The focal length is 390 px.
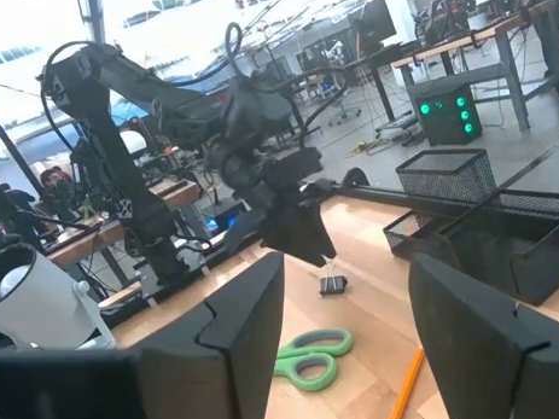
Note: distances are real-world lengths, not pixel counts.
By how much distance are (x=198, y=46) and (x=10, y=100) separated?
5.918 ft

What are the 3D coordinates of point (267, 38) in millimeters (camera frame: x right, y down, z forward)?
(-123, -1839, 4237)

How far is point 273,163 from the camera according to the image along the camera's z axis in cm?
46.3

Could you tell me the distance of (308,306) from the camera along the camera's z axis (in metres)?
0.484

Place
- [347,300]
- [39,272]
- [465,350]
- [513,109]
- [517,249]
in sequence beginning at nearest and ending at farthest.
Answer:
[465,350], [517,249], [347,300], [39,272], [513,109]

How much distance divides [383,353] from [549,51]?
12.124 ft

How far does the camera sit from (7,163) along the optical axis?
3040mm

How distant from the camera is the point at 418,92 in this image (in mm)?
3595

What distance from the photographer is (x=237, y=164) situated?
0.483m

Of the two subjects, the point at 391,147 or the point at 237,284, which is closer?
the point at 237,284

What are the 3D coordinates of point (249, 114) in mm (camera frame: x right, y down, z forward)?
(-33, -106, 442)

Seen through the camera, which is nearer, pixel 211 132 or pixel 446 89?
pixel 211 132

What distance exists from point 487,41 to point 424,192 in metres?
3.180

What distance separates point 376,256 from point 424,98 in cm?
343.6

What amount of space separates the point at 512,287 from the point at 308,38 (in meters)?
4.212

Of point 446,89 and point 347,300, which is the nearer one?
point 347,300

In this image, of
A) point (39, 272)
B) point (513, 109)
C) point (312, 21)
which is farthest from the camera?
point (312, 21)

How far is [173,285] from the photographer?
0.733m

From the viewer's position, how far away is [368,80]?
423.3cm

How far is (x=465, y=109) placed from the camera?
3239mm

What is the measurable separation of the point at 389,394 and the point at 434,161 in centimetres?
27.3

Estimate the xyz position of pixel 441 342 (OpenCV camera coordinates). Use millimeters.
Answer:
(36, 29, 84)

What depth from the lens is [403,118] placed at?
162.37 inches
